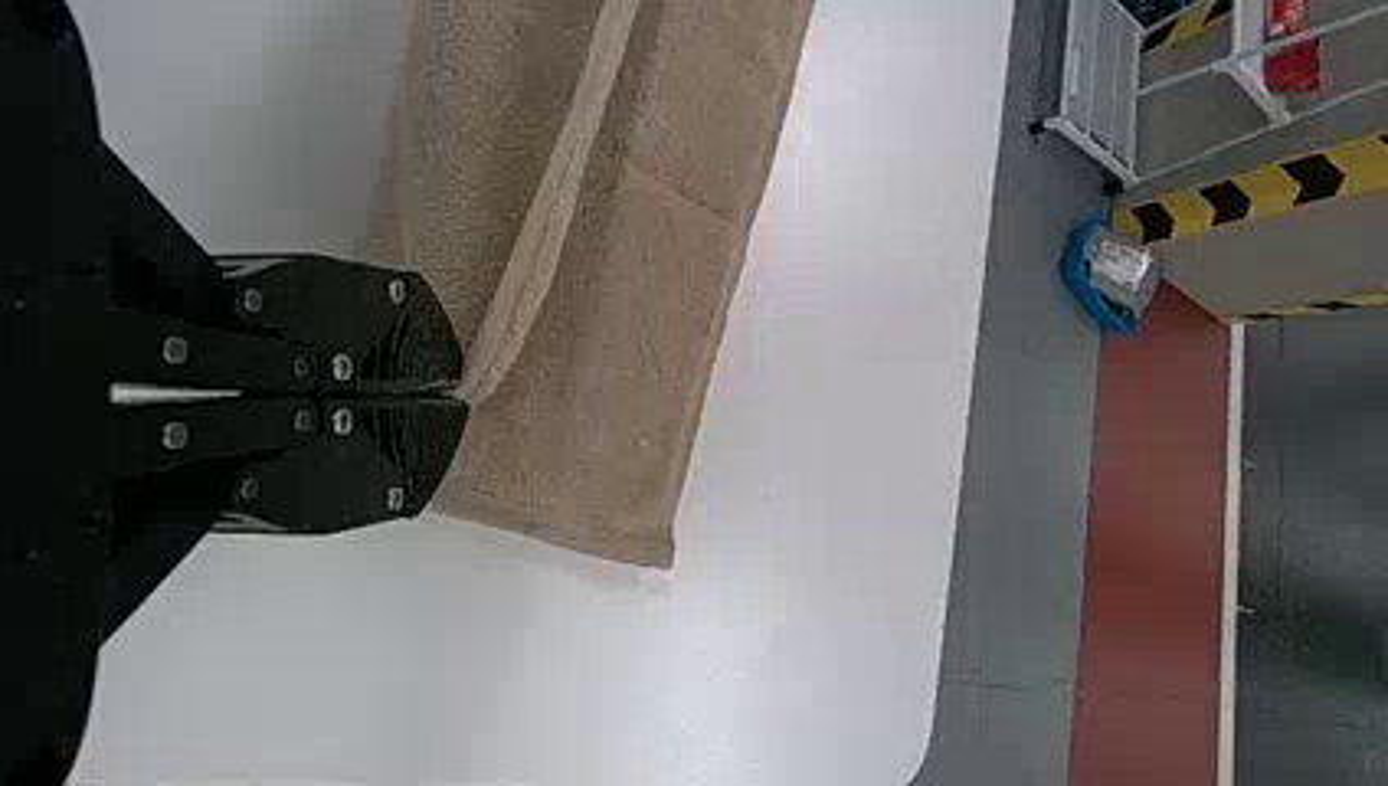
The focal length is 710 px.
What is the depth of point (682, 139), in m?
0.372
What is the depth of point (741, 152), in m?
0.397
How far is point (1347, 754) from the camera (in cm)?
278.9
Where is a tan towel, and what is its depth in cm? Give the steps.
Position in the image: (610, 309)
Endpoints: (380, 201), (730, 284)
Apparent span = sqrt((730 - 380)^2 + (284 - 201)^2) = 360 px
Actual span: about 17.5 cm
Depth = focal length * actual span / apparent span = 710 * 17.5 / 360 = 34.5 cm
